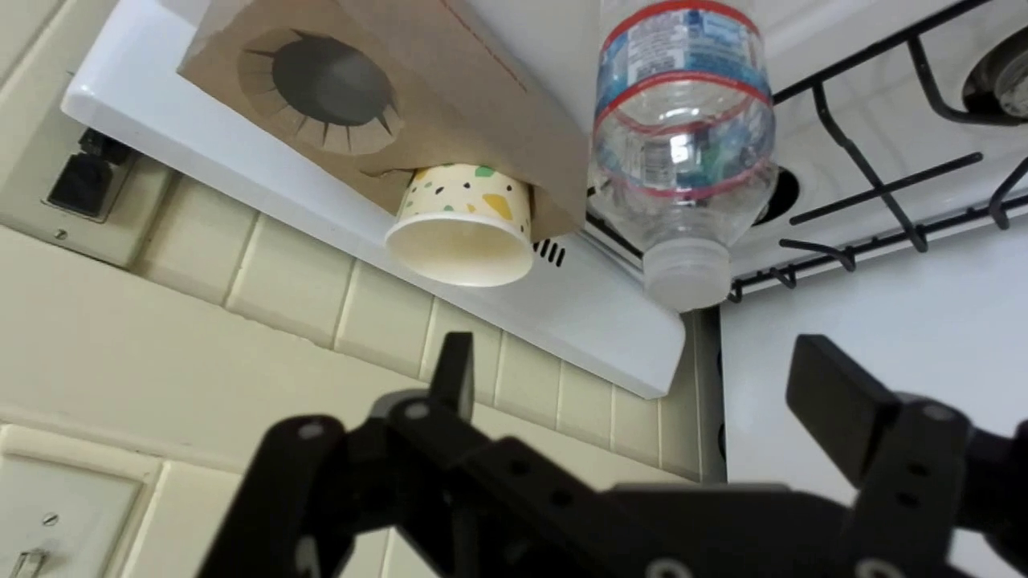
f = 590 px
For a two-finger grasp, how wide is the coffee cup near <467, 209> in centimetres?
Looks like 7.8 cm.

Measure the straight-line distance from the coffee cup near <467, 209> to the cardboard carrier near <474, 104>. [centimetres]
Approximately 5.5 cm.

